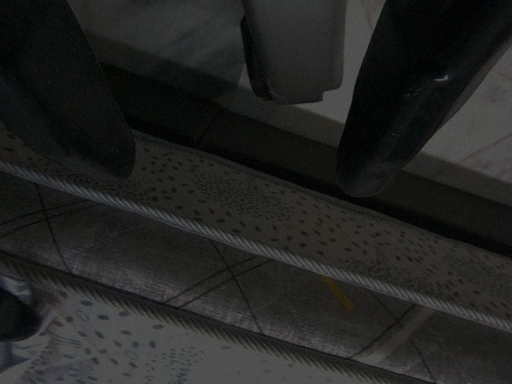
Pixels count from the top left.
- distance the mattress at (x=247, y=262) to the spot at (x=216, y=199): 0.07 meters
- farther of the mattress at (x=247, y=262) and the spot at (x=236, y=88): The spot at (x=236, y=88)
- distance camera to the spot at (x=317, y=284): 0.26 meters
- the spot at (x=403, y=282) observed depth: 0.29 meters
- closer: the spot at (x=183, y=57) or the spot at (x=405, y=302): The spot at (x=405, y=302)
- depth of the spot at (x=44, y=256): 0.21 meters
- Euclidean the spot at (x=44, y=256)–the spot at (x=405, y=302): 0.28 meters
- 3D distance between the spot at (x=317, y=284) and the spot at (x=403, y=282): 0.09 meters
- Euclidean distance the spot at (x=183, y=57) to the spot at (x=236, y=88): 0.10 meters
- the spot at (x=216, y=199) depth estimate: 0.30 meters
